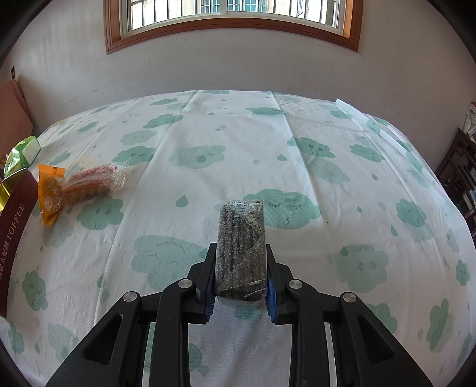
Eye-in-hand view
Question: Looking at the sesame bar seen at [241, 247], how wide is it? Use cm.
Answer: 2.6

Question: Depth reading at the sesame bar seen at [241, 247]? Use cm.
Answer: 9.3

